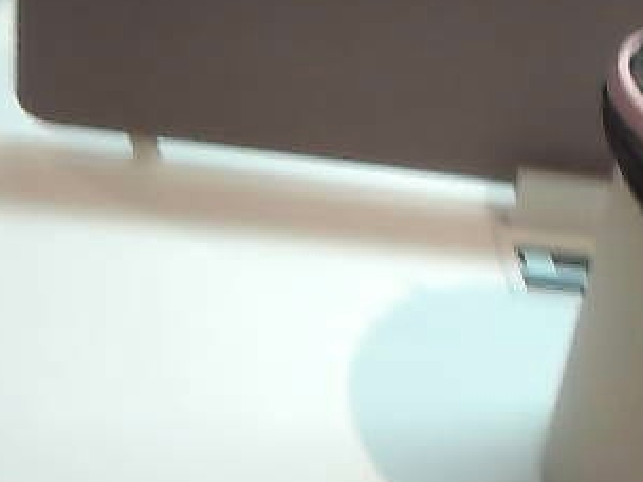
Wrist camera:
[request] how far the point at (98, 252) from the point at (227, 428)
(in cm) Leave out the unit.
[reply] 19.9
[request] I need to know if the point at (233, 383) is closer than 34 cm to the camera. True or false?
[reply] false
[request] ok so the point at (625, 385) and the point at (451, 17), which one is further away from the camera in this shot
[reply] point at (451, 17)
